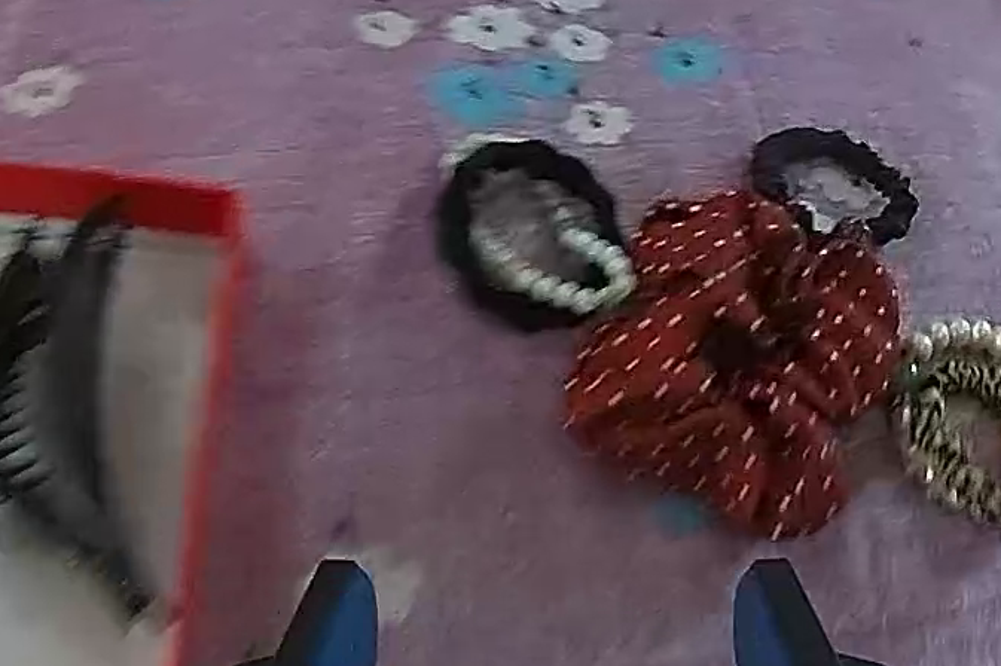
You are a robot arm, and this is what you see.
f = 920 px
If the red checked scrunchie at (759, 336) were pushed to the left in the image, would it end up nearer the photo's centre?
yes
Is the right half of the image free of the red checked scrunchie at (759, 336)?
no
